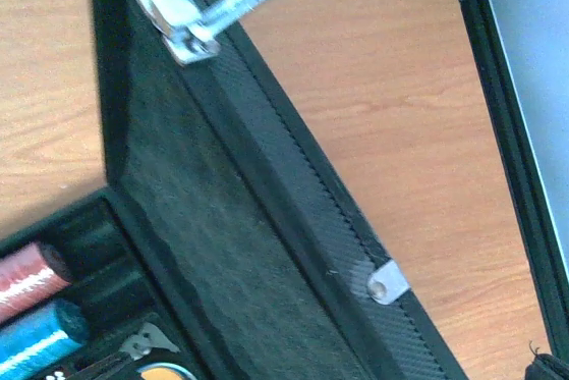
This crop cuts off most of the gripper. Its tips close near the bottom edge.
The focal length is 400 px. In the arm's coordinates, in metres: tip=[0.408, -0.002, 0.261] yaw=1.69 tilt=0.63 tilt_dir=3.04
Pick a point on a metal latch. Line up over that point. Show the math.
Metal latch: pixel (190, 30)
Where the gripper would land: (301, 338)
Error right in the picture ≈ -0.040 m
Error up in the picture ≈ 0.094 m
Picture right, in the arm's axes = (cos(yaw), sin(yaw)) = (cos(1.69), sin(1.69)) = (-0.119, 0.993)
Picture up, in the arm's axes = (-sin(yaw), cos(yaw)) = (-0.993, -0.119)
Move = error right * picture right + error up * picture up = -0.040 * (-0.119, 0.993) + 0.094 * (-0.993, -0.119) = (-0.089, -0.051) m
New position = tip + move = (0.408, -0.002) + (-0.089, -0.051) = (0.319, -0.053) m
Distance to move = sqrt((-0.089)^2 + (-0.051)^2) = 0.103 m
Lined up before the move (within 0.02 m)? 0.103 >= 0.02, so no
